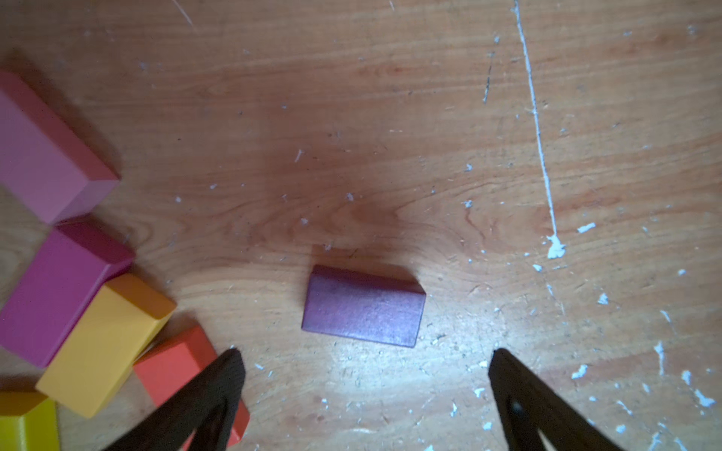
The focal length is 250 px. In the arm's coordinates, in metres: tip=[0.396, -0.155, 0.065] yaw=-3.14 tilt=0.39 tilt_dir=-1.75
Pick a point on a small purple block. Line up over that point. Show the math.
Small purple block: at (363, 306)
Going straight down, the gripper lands at: (360, 321)
Error right in the image ≈ 0.002 m
Error up in the image ≈ 0.007 m
Image right, in the arm's axes = (cos(yaw), sin(yaw)) = (cos(-3.14), sin(-3.14)) = (-1.000, -0.002)
Image up, in the arm's axes = (-sin(yaw), cos(yaw)) = (0.002, -1.000)
Move = error right * image right + error up * image up = 0.002 * (-1.000, -0.002) + 0.007 * (0.002, -1.000) = (-0.002, -0.007) m
Goal = tip + move = (0.396, -0.155) + (-0.002, -0.007) = (0.394, -0.162) m
Distance to move = sqrt((-0.002)^2 + (-0.007)^2) = 0.007 m
Lined up already (within 0.02 m)? 0.007 < 0.02, so yes
